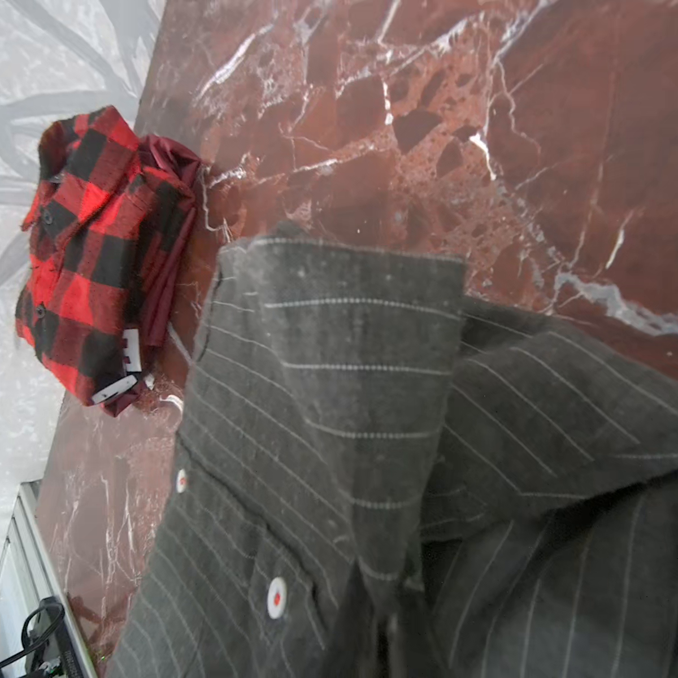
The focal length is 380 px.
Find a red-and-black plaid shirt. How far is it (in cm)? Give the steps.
Position in the image: (110, 215)
Edge pixels: (71, 393), (128, 126)
Size in pixels = √((128 − 71)² + (393 − 126)²) = 273 px
Physical size ≈ 22.3 cm
Distance = focal length × physical size / size in pixels = 380 × 22.3 / 273 = 31.0 cm
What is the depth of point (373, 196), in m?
0.216
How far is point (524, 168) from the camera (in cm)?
16.5
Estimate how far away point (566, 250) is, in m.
0.150
